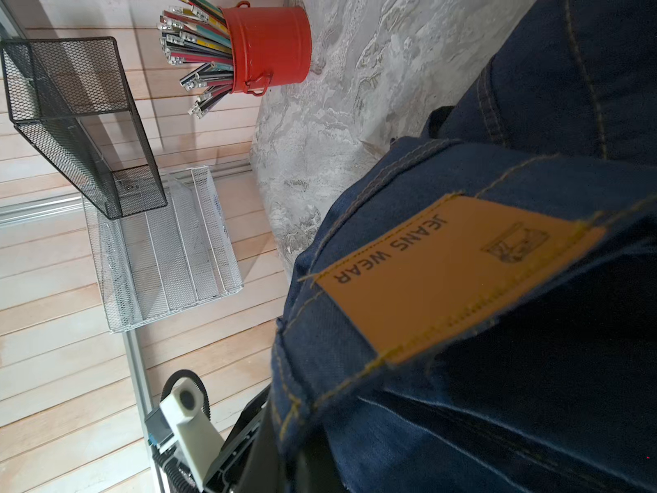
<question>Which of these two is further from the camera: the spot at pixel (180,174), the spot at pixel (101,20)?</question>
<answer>the spot at pixel (180,174)</answer>
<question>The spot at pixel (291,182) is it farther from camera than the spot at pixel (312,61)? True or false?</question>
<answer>true</answer>
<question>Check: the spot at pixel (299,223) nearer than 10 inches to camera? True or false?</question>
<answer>false</answer>
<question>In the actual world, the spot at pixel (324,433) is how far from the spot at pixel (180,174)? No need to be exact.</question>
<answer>approx. 29 inches</answer>
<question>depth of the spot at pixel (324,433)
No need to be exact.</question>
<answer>approx. 3 inches</answer>
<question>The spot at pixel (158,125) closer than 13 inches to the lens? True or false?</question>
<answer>false</answer>
